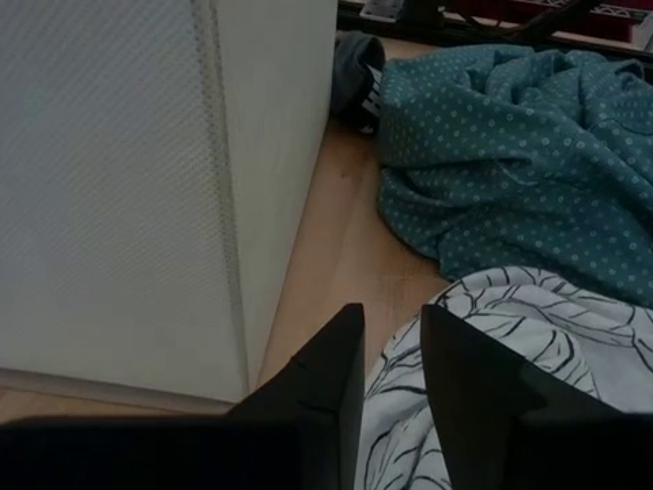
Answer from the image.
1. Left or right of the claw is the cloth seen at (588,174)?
I'm going with right.
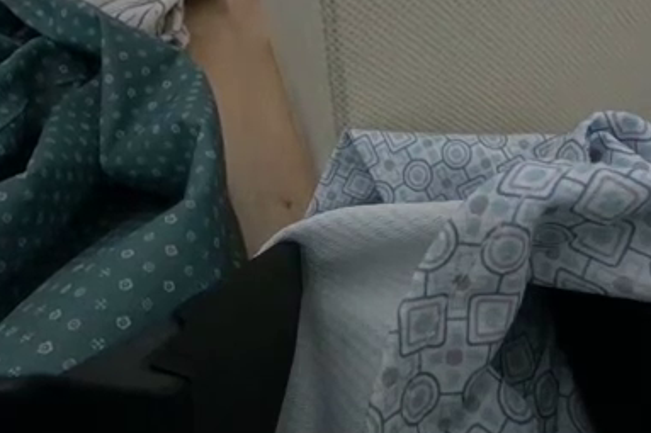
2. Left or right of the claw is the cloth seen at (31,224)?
I'm going with left.
